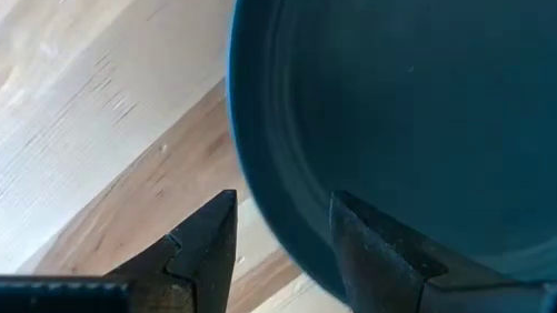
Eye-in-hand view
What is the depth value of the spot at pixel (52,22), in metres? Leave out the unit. 0.129
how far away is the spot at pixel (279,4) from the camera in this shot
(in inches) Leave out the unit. 4.9
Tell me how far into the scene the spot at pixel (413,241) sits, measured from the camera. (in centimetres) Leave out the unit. 7.5
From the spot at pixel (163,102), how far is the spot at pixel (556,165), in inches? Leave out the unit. 6.3
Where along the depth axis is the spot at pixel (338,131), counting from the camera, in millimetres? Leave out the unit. 141
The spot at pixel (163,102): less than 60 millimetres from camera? No.
